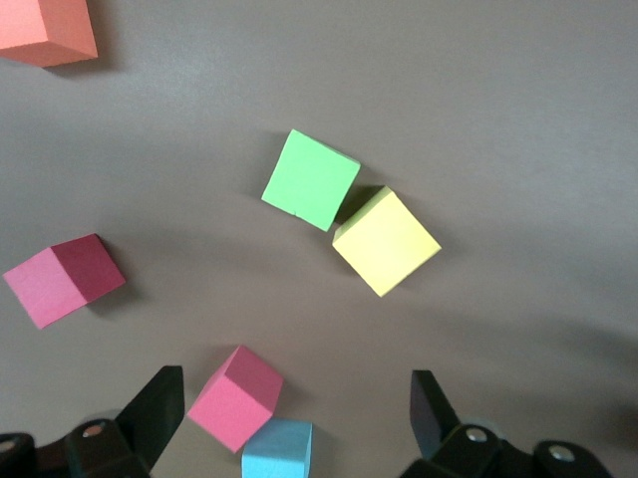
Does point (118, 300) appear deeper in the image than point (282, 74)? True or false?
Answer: True.
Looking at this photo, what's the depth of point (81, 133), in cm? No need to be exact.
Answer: Roughly 37 cm.
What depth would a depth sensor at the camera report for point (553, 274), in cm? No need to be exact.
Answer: Roughly 36 cm.
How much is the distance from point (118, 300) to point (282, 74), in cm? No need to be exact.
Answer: Roughly 29 cm.
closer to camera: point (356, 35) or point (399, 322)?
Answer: Point (356, 35).
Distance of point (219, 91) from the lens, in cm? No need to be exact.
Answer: Roughly 35 cm.
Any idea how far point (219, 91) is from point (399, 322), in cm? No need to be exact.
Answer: Roughly 28 cm.
